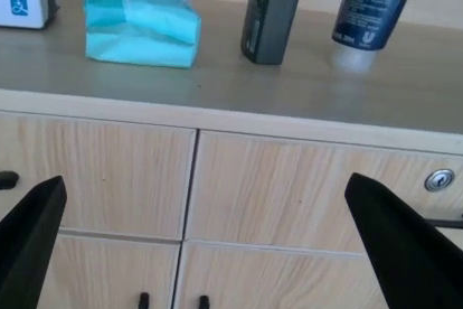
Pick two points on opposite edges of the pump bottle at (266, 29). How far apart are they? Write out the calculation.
Physical size ≈ 5.3 cm
Endpoints: (243, 24), (288, 34)
Size in the image = √((288 - 243)² + (34 - 24)²) = 46 px
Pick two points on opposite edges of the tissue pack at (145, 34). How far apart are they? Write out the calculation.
Physical size ≈ 10.5 cm
Endpoints: (86, 34), (199, 34)
Size in the image = 199 - 86 = 113 px
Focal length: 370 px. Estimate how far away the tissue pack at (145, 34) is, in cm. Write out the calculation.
Depth = focal length × physical size / size in the image = 370 × 10.5 / 113 = 34.4 cm
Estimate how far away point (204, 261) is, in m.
0.42
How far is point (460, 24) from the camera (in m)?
0.63
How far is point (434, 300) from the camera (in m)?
0.08
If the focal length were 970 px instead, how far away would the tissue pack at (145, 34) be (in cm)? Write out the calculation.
Depth = focal length × physical size / size in the image = 970 × 10.5 / 113 = 90.1 cm
